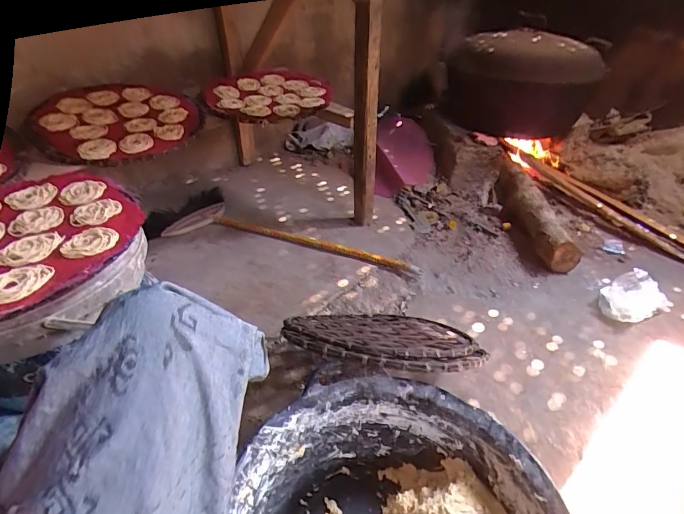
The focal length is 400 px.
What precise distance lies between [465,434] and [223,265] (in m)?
0.760

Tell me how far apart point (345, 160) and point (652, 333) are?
3.612 feet

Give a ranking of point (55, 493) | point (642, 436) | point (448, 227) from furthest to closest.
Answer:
point (448, 227), point (642, 436), point (55, 493)

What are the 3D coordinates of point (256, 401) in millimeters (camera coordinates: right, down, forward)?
(-169, 286, 798)

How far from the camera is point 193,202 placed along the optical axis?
1.448m

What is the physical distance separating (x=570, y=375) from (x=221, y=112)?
100.3 centimetres

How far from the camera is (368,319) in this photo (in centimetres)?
94.3

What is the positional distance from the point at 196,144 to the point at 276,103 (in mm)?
528

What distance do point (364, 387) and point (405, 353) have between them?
83 millimetres

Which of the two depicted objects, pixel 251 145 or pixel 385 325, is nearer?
pixel 385 325

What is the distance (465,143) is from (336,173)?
0.470 meters

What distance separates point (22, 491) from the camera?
0.995 ft

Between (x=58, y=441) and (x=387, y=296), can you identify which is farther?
(x=387, y=296)

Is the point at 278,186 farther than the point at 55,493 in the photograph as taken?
Yes

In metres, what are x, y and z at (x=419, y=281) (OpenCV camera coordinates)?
(0.203, 0.064, 1.056)

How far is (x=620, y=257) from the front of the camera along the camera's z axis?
1154mm

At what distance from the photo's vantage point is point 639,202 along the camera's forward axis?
133.2 cm

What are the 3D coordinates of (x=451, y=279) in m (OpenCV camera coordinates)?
(0.293, 0.061, 1.076)

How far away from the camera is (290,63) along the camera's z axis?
1.457 meters

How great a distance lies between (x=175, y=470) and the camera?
0.318 m

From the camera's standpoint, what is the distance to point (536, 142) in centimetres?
151.1

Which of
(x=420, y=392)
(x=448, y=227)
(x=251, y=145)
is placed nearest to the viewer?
(x=420, y=392)

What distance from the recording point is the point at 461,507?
21.39 inches
